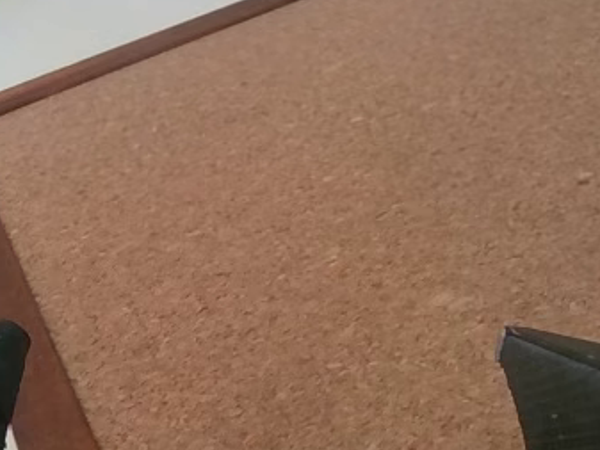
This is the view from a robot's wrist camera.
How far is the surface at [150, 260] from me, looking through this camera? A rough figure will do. about 207 millimeters
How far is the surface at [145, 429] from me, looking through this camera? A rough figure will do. about 159 millimeters
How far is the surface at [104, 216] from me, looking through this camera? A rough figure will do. about 227 millimeters
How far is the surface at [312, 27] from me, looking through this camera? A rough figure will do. about 320 millimeters
